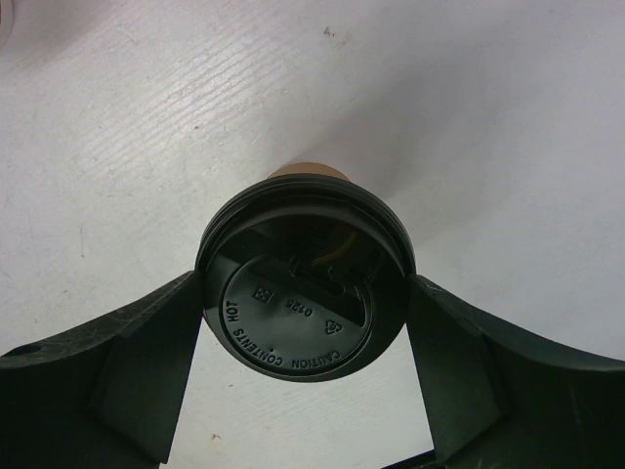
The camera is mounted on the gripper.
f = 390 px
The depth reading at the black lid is 5.4in.
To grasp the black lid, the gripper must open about 3.1in.
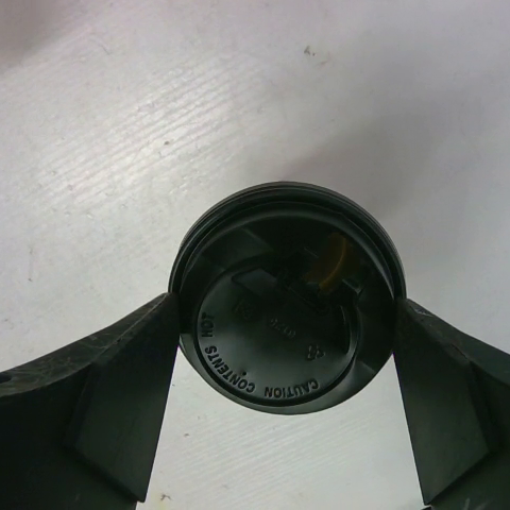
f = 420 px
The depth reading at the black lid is 5.5in.
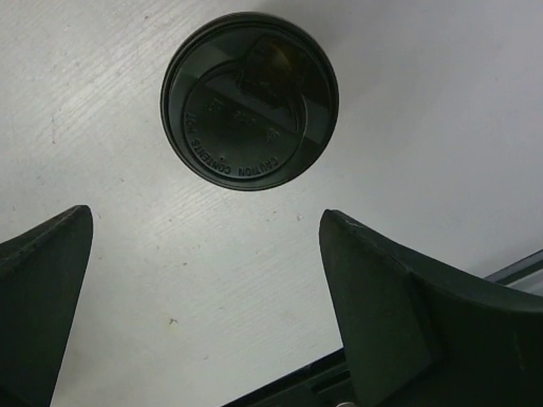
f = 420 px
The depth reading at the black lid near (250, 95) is 7.8in.
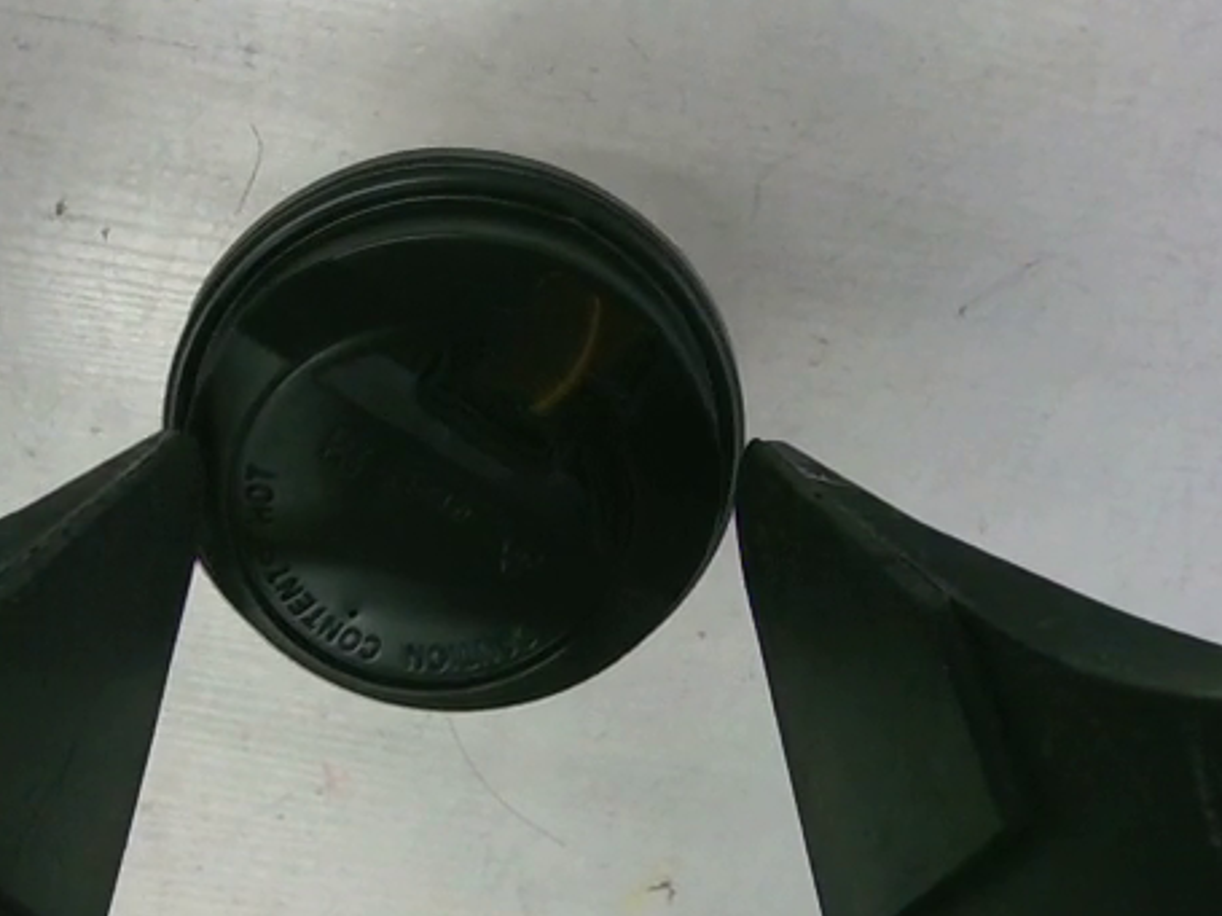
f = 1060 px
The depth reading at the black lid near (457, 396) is 5.8in.
